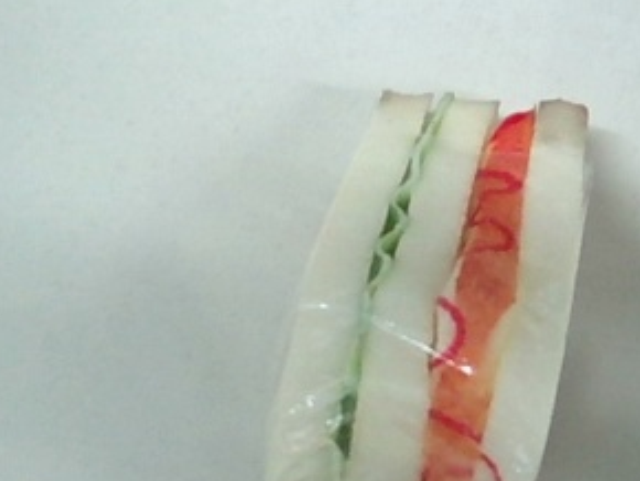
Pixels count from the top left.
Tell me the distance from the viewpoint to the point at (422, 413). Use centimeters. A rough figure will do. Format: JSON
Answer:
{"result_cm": 13}
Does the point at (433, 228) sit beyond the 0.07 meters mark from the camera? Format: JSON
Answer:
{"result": true}
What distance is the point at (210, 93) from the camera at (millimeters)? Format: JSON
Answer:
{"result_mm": 234}
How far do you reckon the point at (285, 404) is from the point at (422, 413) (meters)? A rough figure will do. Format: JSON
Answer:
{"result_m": 0.02}
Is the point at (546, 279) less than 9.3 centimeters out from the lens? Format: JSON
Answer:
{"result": false}
